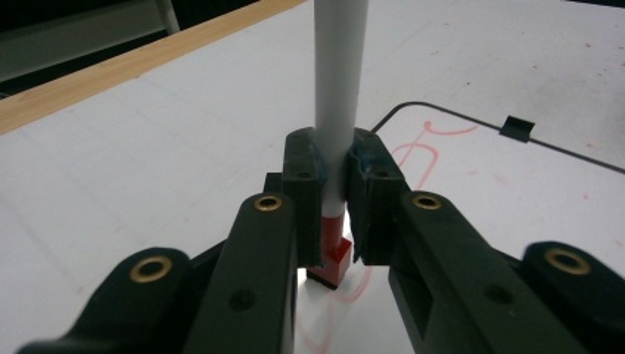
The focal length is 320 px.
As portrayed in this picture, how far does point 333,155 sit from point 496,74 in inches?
9.15

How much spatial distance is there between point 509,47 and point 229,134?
0.27m

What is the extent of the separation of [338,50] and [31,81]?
5.504ft

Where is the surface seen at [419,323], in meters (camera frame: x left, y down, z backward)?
(-0.024, 0.033, -0.071)

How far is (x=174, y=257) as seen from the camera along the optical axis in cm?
6.3

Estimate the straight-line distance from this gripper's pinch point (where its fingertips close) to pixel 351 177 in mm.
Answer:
13

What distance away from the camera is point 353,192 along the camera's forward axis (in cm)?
9.7

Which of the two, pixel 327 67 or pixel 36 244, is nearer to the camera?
pixel 327 67

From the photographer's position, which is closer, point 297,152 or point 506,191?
point 297,152

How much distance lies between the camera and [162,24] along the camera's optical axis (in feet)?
4.97

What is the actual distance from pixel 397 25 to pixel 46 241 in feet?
1.13

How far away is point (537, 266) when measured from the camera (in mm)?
61

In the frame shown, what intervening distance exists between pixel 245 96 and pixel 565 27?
333 mm

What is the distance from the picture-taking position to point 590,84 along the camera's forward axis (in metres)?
0.25

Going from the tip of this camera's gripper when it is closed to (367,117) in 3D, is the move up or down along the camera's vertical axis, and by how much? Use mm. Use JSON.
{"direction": "up", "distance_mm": 37}

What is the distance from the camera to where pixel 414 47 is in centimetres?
29.9

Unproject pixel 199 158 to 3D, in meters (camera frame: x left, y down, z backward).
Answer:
(0.069, -0.011, -0.195)

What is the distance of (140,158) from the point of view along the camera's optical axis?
0.644 ft

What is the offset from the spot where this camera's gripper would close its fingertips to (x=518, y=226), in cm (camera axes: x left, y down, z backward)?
(-9.3, 2.8, -4.4)

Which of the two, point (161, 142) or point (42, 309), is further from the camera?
point (161, 142)

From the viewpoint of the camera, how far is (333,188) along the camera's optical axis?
10.2 cm

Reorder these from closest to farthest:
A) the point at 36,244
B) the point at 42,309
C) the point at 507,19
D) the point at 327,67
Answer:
the point at 327,67 < the point at 42,309 < the point at 36,244 < the point at 507,19

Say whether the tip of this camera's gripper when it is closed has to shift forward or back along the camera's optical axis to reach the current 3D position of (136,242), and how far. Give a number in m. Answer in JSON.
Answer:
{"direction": "forward", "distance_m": 0.046}

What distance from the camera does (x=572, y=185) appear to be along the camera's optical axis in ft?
0.56

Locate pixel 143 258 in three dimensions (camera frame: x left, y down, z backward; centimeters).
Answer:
(3.3, 1.6, -6.2)

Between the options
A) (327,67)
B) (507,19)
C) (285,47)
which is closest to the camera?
(327,67)
